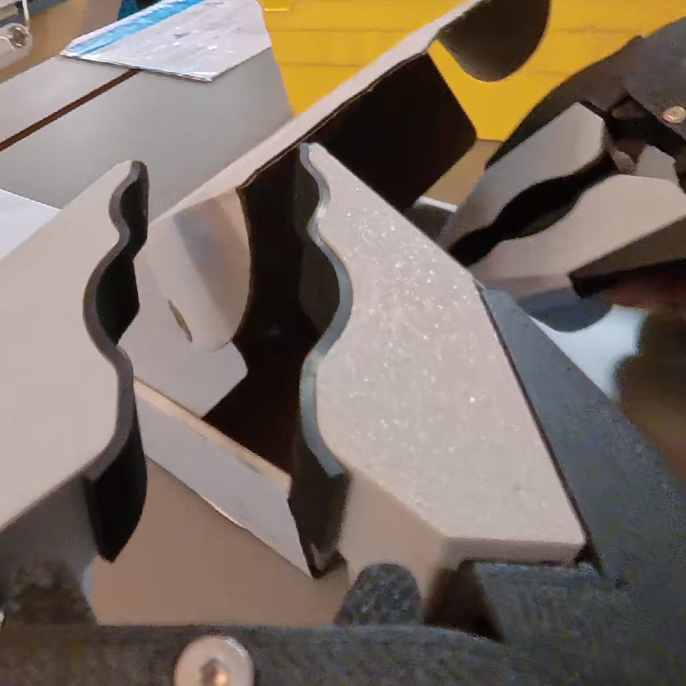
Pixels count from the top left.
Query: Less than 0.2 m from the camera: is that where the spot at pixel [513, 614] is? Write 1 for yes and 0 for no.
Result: 1
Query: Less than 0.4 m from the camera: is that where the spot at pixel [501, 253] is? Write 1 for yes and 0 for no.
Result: 1
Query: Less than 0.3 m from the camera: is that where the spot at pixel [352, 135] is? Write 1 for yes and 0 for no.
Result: 1
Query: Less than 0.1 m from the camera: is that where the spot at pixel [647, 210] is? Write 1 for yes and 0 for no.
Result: 0
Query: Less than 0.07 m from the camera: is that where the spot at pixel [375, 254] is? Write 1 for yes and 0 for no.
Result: 0
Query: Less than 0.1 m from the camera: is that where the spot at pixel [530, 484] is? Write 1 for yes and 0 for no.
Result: 1
